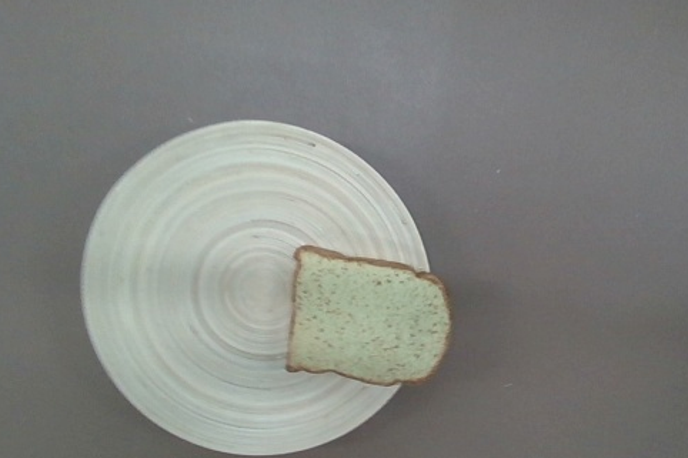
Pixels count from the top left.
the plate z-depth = 48.9 cm
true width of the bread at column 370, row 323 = 14.0 cm
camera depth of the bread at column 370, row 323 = 48.6 cm
